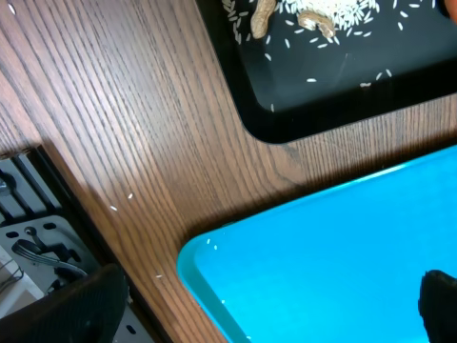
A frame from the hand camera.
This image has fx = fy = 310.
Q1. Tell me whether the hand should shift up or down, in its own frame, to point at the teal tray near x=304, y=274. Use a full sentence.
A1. The gripper should go down.

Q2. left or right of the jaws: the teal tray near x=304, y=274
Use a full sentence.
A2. The teal tray near x=304, y=274 lies to the gripper's right.

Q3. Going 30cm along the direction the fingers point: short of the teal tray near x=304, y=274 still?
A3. no

